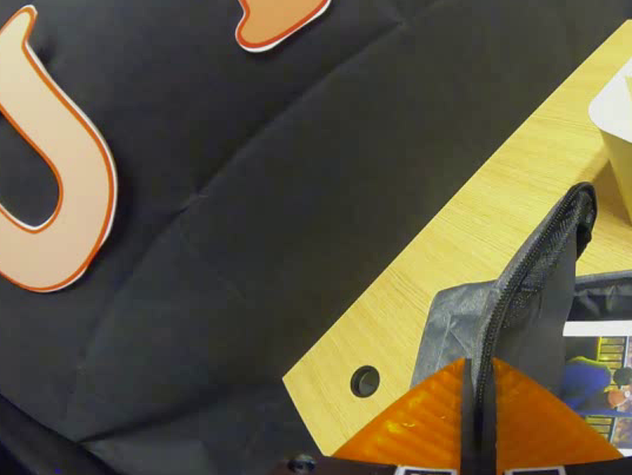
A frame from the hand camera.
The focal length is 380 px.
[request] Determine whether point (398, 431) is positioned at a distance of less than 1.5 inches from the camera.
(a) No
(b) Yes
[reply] (a) No
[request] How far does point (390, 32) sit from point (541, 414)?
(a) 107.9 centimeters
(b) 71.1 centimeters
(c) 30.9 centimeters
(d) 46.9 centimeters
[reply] (d) 46.9 centimeters
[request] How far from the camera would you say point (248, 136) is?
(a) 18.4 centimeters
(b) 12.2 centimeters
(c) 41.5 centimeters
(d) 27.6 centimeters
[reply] (c) 41.5 centimeters
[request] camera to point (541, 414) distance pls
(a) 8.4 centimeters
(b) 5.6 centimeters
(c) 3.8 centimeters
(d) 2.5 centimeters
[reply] (a) 8.4 centimeters
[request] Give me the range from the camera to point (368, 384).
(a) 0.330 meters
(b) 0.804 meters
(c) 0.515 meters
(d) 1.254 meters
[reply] (c) 0.515 meters
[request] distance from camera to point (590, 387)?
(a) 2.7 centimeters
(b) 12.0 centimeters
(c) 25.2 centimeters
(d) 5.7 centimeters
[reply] (c) 25.2 centimeters
